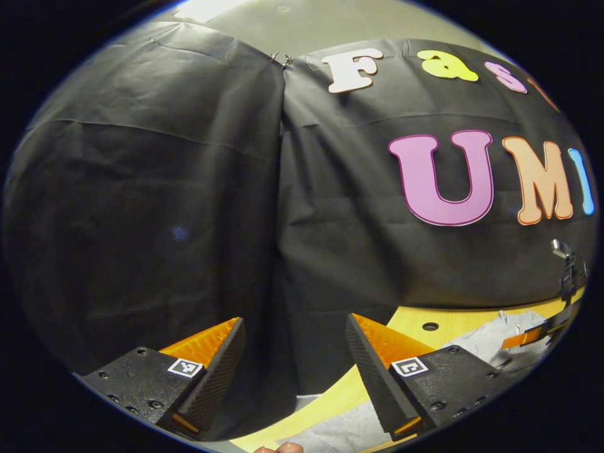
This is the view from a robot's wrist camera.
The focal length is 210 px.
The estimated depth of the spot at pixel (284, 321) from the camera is 63.8 centimeters.
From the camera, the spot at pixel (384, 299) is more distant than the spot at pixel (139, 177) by 34.4 centimeters.
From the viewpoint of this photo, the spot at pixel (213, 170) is 38.2 centimeters away.
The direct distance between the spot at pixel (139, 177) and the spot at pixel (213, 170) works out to 16.1 centimeters.
